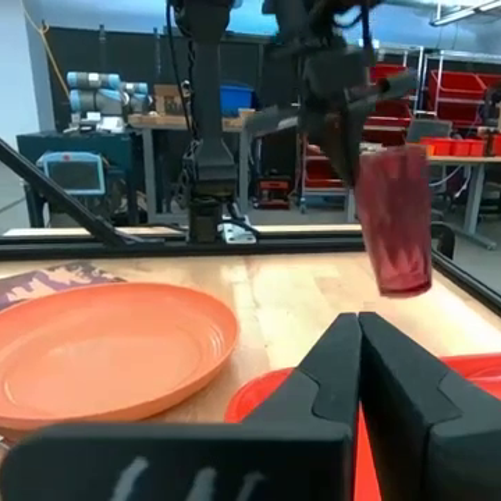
(1) If this picture were projected onto a translucent screen, which side would the plate at <100, 352> be on for someone watching from behind it: right or left?
[1] left
[2] right
Solution: [2]
(2) If a pan meant to centre the plate at <100, 352> went the wrong way, which edge of the view would the plate at <100, 352> drift toward, right or left?
[1] left
[2] right
Solution: [1]
